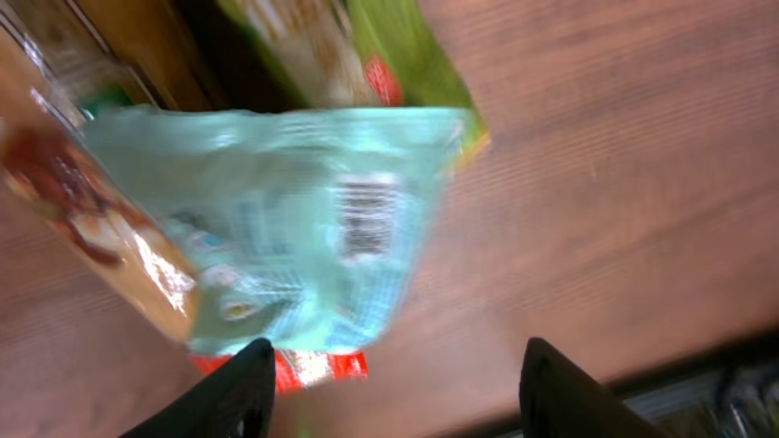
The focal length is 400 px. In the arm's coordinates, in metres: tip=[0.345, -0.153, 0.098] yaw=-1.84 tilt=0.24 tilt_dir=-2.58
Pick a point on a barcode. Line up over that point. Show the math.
Barcode: at (369, 192)
Going straight down, the gripper lands at: (369, 269)
Offset right in the picture ≈ 0.001 m
Offset up in the picture ≈ 0.027 m
Picture right, in the arm's axes = (cos(yaw), sin(yaw)) = (cos(-1.84), sin(-1.84)) = (-0.266, -0.964)
Picture up, in the arm's axes = (-sin(yaw), cos(yaw)) = (0.964, -0.266)
Move = offset right × picture right + offset up × picture up = 0.001 × (-0.266, -0.964) + 0.027 × (0.964, -0.266) = (0.026, -0.008) m
Goal = tip + move = (0.345, -0.153) + (0.026, -0.008) = (0.371, -0.161) m
Distance to move = √(0.026² + (-0.008)²) = 0.027 m
Lined up already (within 0.02 m)? 0.027 ≥ 0.02, so no
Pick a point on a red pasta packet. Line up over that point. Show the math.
Red pasta packet: at (304, 369)
Going straight down, the gripper lands at: (369, 269)
Offset right in the picture ≈ -0.031 m
Offset up in the picture ≈ -0.102 m
Picture right, in the arm's axes = (cos(yaw), sin(yaw)) = (cos(-1.84), sin(-1.84)) = (-0.266, -0.964)
Picture up, in the arm's axes = (-sin(yaw), cos(yaw)) = (0.964, -0.266)
Move = offset right × picture right + offset up × picture up = -0.031 × (-0.266, -0.964) + (-0.102) × (0.964, -0.266) = (-0.090, 0.057) m
Goal = tip + move = (0.345, -0.153) + (-0.090, 0.057) = (0.255, -0.096) m
Distance to move = √((-0.090)² + 0.057²) = 0.107 m
Lined up already (within 0.02 m)? 0.107 ≥ 0.02, so no
